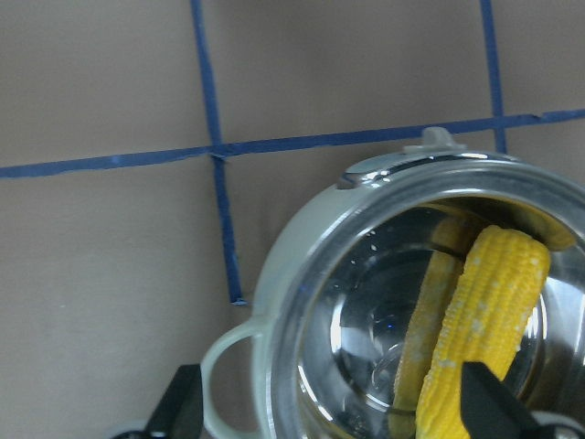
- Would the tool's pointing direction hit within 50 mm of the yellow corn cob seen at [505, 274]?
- No.
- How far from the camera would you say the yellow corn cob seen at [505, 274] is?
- Roughly 275 mm.
